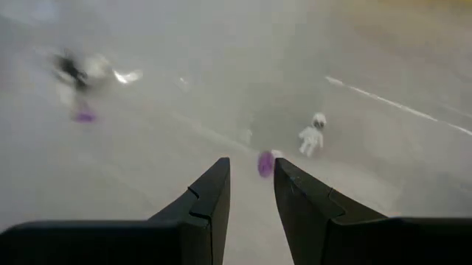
The off-center distance of the tiny white skeleton near (310, 135) from the gripper centerline is 55 mm to the right.
